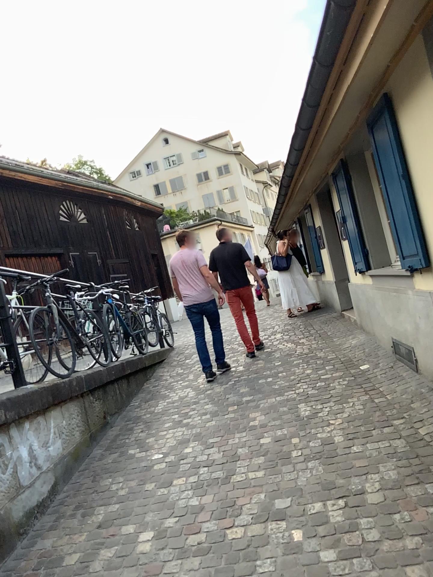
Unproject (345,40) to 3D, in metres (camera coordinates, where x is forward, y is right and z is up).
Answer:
(2.88, 0.77, 1.48)

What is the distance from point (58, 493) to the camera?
3525 millimetres

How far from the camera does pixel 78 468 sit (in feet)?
12.8

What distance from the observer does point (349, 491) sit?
8.87 ft

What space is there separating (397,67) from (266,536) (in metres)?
2.83

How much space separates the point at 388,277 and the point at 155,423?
8.42 ft

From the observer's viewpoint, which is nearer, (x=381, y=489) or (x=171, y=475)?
(x=381, y=489)

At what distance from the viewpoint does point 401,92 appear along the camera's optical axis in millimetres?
3012

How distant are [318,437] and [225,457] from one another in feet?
2.26

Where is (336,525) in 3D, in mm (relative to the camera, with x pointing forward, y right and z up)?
(2439, 603, -1211)

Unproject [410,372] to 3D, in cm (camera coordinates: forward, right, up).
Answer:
(440, 177, -78)

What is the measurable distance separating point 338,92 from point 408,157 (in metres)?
0.75

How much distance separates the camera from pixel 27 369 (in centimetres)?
391

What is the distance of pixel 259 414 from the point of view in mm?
4227

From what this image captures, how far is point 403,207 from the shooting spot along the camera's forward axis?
11.5 feet

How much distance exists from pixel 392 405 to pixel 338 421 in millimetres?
451

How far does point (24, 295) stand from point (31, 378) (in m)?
0.76

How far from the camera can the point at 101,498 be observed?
3.33m

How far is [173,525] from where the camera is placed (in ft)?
9.18
